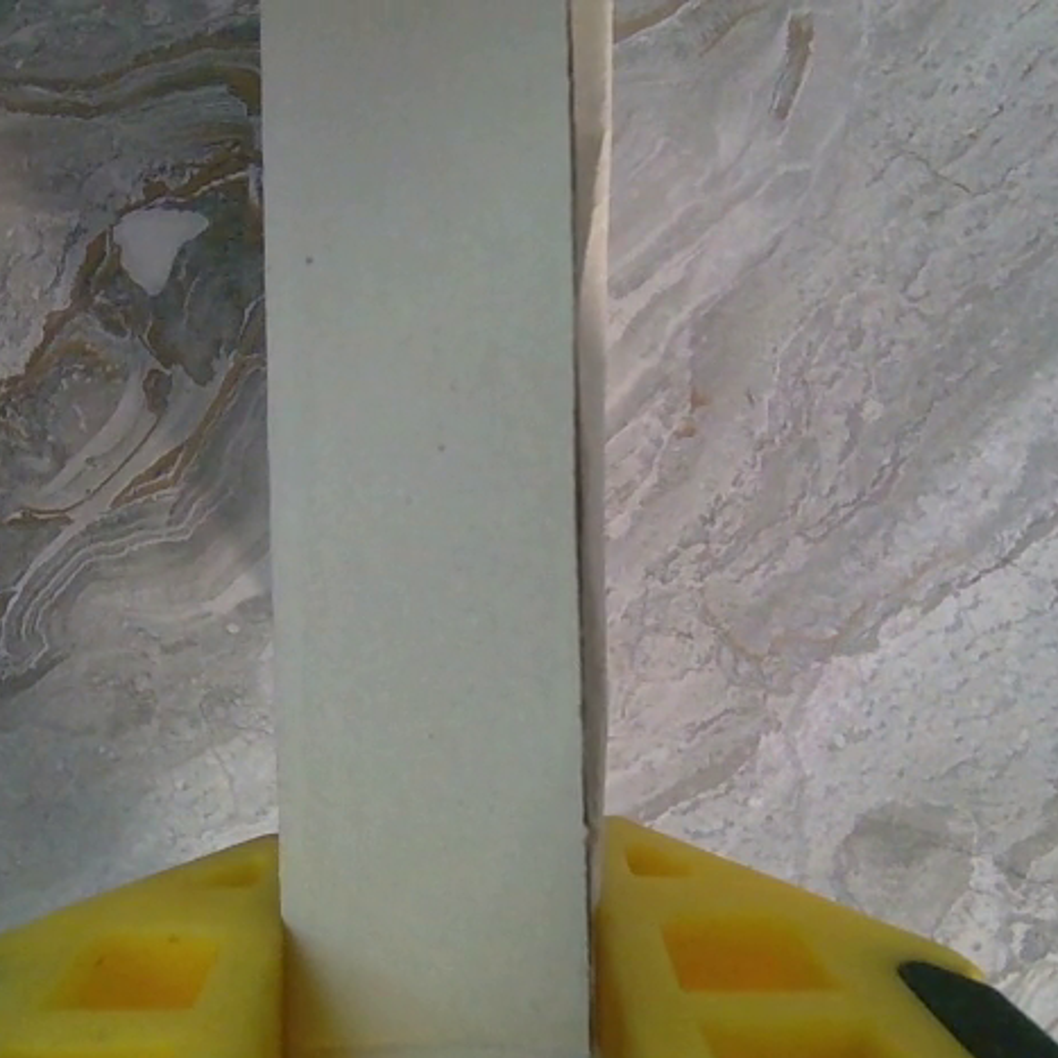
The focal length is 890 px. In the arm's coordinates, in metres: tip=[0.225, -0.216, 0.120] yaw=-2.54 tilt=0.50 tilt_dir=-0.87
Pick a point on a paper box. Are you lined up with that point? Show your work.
Paper box: pixel (420, 454)
Where the gripper would land: (433, 879)
Offset right in the picture: about 0.001 m
Offset up in the picture: about 0.040 m
Picture right, in the arm's axes = (cos(yaw), sin(yaw)) = (cos(-2.54), sin(-2.54)) = (-0.824, -0.566)
Picture up, in the arm's axes = (-sin(yaw), cos(yaw)) = (0.566, -0.824)
Move = offset right * picture right + offset up * picture up = 0.001 * (-0.824, -0.566) + 0.040 * (0.566, -0.824) = (0.022, -0.034) m
Goal = tip + move = (0.225, -0.216) + (0.022, -0.034) = (0.247, -0.250) m
Length of the move = sqrt(0.022^2 + (-0.034)^2) = 0.040 m
Lined up (within 0.02 m)? 0.040 >= 0.02, so no
